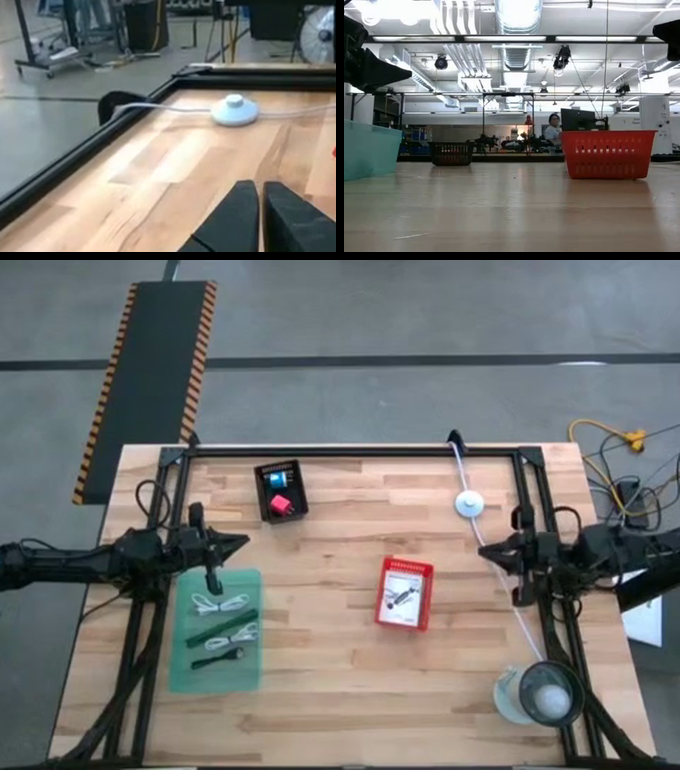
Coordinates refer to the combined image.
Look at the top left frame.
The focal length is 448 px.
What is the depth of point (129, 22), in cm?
368.0
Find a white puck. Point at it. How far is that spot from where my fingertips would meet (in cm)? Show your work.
Where the fingertips would meet: pixel (259, 200), depth ≈ 11.0 cm
White puck: pixel (232, 111), depth ≈ 66.0 cm
Ahead = object depth − fingertip depth = 66.0 − 11.0 = 55.0 cm
Right of the fingertips ≈ 1.0 cm
Down from the fingertips ≈ -3.6 cm
Straight-line distance = √(ahead² + right² + down²) = √(55.0² + 1.0² + (-3.6)²) = 55.1 cm
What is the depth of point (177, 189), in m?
0.506
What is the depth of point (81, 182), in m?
0.539
